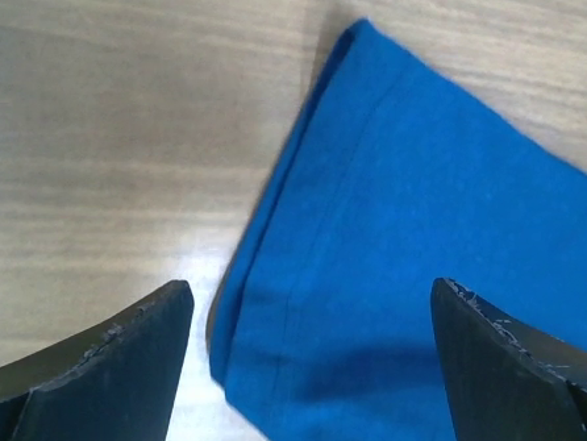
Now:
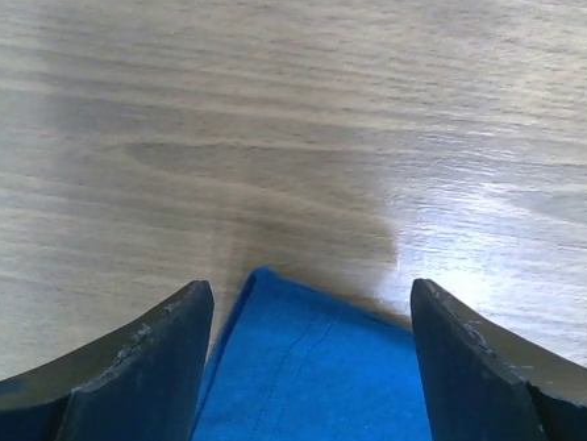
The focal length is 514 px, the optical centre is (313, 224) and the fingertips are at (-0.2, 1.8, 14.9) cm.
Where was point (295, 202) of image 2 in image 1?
out of view
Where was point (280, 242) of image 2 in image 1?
[334, 1]
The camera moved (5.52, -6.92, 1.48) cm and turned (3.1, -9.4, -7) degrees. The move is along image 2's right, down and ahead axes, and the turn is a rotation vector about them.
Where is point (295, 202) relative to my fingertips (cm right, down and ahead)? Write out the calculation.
Same point in image 1: out of view, so can't triangulate
Estimated depth: about 15.7 cm
Right of the camera = (x - centre x) * depth / focal length = (295 - 313) * 15.7 / 514 = -0.5 cm
Down from the camera = (y - centre y) * depth / focal length = (202 - 224) * 15.7 / 514 = -0.7 cm
Offset = (right, down, depth) - fingertips = (-0.5, -0.7, 15.7) - (-0.2, 1.8, 14.9) = (-0.3, -2.5, 0.8) cm
Between the fingers? no
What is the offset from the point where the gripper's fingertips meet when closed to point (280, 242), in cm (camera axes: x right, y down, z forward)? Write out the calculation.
Same point in image 1: (334, 1)
Lens distortion: small
Without the rotation = (334, 1) rotated by (-3.1, 9.4, 7) degrees = (444, 38)
Parallax in y = 38 - 242 = -204 px
Pixels from centre = 38 - 224 = -186 px
Depth = (focal length * move down - pixels from centre * move ahead) / parallax = (514 * (-6.92) - (-186) * 1.48) / (-204) = (-3556.88 - (-275.28)) / (-204) = -3281.6 / (-204) = 16.1 cm
Right of the camera = (x - centre x) * depth / focal length = (280 - 313) * 16.1 / 514 = -1.0 cm
Down from the camera = (y - centre y) * depth / focal length = (242 - 224) * 16.1 / 514 = 0.6 cm
Offset = (right, down, depth) - fingertips = (-1.0, 0.6, 16.1) - (-0.2, 1.8, 14.9) = (-0.8, -1.2, 1.2) cm
Between the fingers? no
